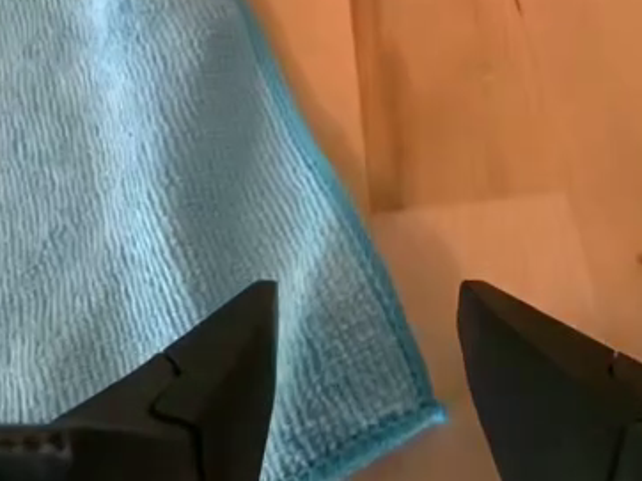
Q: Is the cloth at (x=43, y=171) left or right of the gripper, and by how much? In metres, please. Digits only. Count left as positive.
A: 0.086
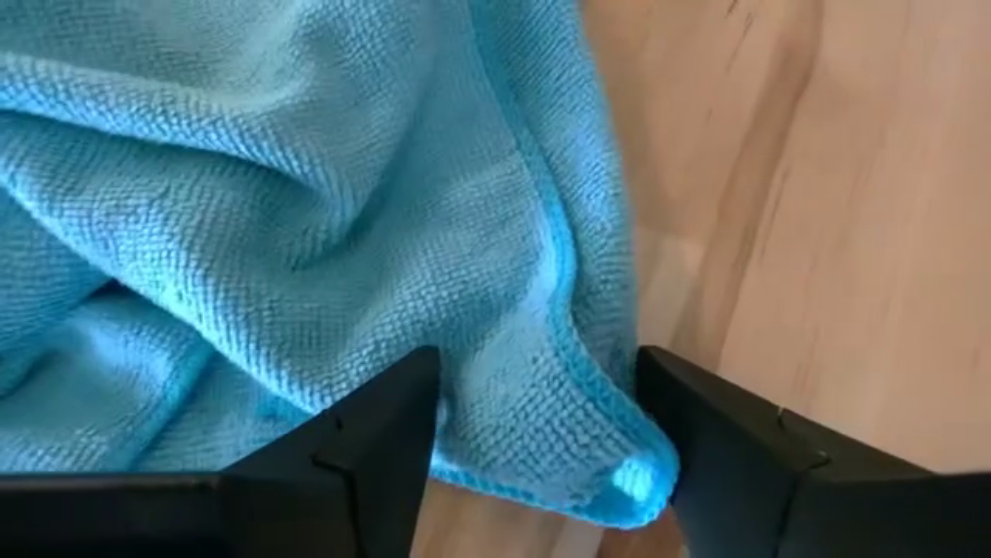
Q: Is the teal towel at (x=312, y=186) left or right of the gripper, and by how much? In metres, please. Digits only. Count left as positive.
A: 0.050
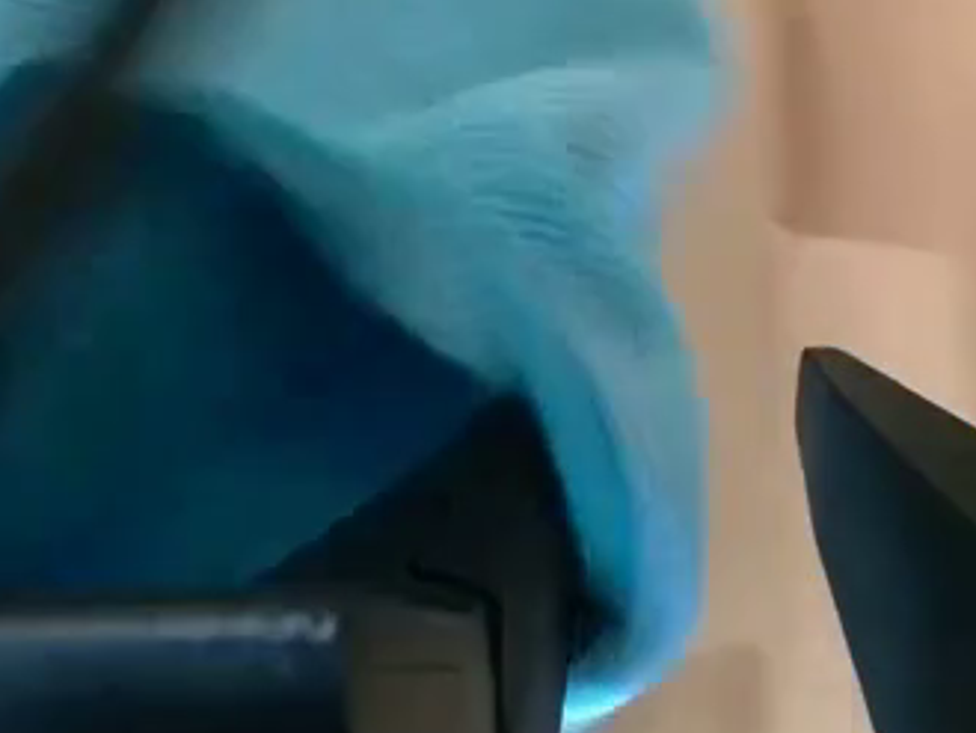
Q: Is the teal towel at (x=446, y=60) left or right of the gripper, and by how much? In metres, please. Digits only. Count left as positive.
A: 0.037
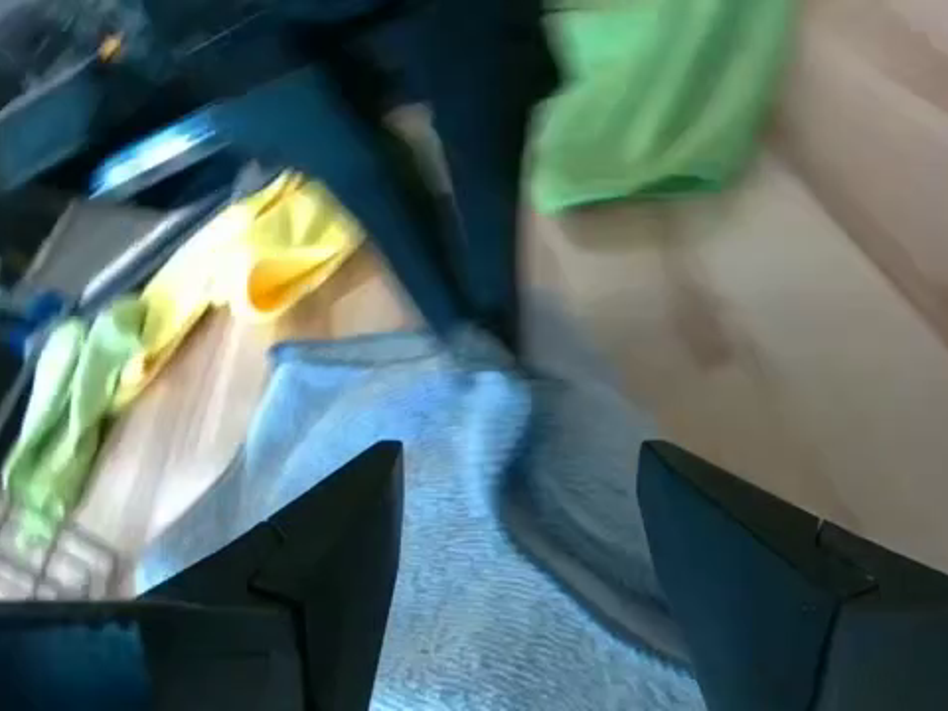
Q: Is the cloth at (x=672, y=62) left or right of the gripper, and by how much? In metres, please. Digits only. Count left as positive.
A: -0.079
